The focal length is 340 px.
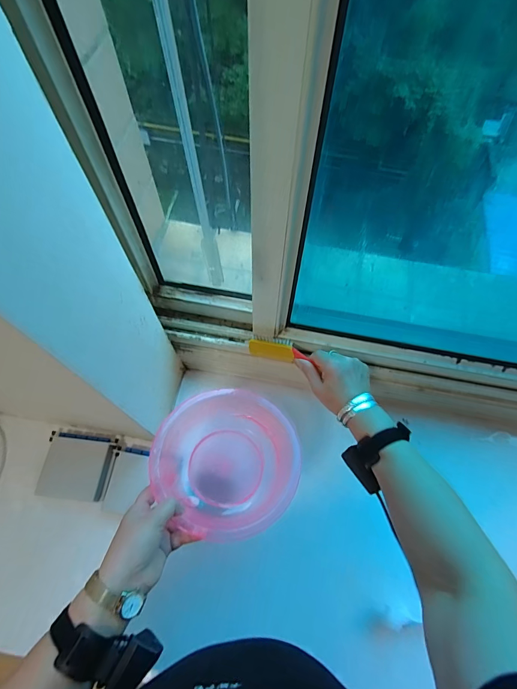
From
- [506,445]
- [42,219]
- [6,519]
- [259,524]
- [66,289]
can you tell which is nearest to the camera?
[42,219]

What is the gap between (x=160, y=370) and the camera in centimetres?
56.1

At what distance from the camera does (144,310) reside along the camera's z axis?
0.467 m

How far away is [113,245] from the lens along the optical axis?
37.0 cm

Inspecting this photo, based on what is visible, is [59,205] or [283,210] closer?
[59,205]

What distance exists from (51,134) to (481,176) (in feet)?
2.894

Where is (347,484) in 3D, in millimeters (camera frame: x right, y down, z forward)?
(161, 253, 593)

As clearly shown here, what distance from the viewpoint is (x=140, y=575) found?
34.7 cm

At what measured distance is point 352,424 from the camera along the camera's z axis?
46.5 centimetres

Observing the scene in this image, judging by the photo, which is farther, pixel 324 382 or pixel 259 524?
pixel 324 382

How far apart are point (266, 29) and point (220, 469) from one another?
497mm

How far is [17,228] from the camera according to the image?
9.79 inches

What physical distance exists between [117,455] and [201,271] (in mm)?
381

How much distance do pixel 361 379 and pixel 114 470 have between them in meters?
0.448

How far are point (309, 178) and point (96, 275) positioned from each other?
22.2 centimetres

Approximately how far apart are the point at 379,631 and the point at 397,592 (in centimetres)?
6.6

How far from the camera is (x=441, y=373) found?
0.561 metres

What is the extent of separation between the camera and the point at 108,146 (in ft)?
1.259

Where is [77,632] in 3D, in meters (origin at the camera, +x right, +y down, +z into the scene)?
(-0.171, 0.273, 0.307)

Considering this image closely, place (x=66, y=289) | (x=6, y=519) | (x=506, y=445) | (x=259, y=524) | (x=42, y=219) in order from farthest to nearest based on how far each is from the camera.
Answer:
(x=506, y=445) > (x=6, y=519) > (x=259, y=524) > (x=66, y=289) > (x=42, y=219)

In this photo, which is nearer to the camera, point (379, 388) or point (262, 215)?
point (262, 215)

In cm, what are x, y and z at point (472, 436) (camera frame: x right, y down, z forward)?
(43.3, 18.7, 66.4)

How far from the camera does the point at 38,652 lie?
0.307m
